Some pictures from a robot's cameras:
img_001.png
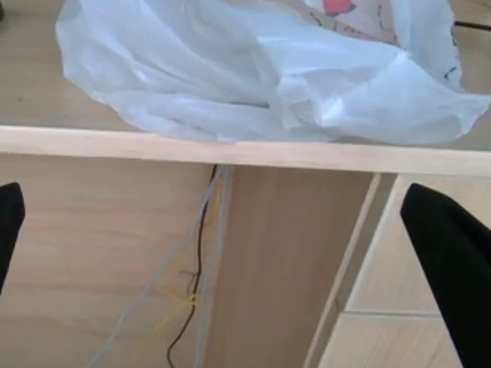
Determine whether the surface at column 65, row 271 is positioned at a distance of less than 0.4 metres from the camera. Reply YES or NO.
NO
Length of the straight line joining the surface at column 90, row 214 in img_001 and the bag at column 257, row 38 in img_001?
about 0.727 metres
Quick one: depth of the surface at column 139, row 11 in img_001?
about 0.280 metres
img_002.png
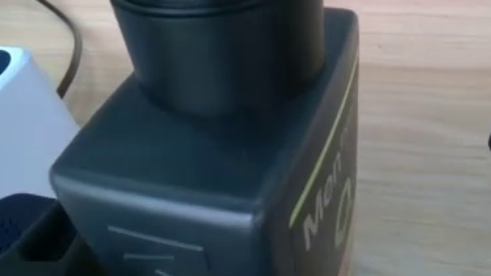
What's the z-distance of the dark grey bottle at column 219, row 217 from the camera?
about 0.052 metres
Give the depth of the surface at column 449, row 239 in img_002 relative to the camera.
about 0.162 metres
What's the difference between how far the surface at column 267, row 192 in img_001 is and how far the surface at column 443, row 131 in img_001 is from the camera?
about 0.396 metres
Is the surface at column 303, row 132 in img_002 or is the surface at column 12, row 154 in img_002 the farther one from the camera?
the surface at column 12, row 154 in img_002
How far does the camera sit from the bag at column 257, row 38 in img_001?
about 0.217 metres
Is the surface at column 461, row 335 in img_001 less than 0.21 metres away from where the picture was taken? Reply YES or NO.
YES
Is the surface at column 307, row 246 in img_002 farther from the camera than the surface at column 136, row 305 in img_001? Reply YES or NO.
NO
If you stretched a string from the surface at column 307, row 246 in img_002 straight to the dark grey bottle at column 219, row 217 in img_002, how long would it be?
about 0.021 metres
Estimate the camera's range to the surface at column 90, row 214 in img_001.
about 0.869 metres
